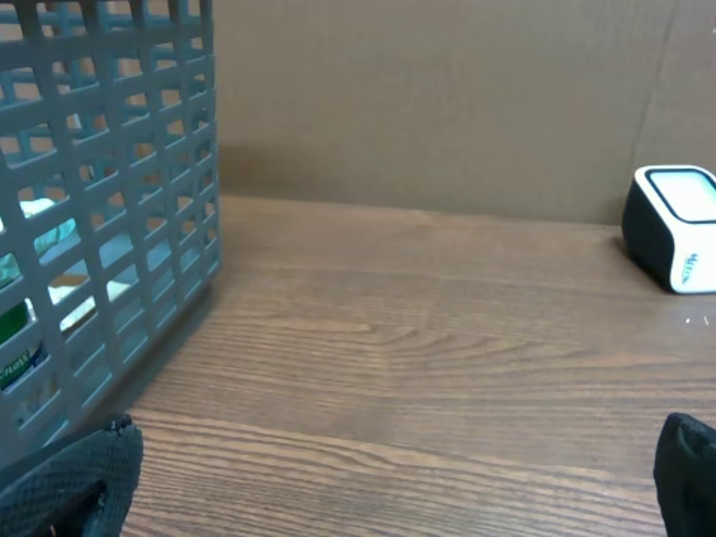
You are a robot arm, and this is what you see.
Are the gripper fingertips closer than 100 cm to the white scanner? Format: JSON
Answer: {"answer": true}
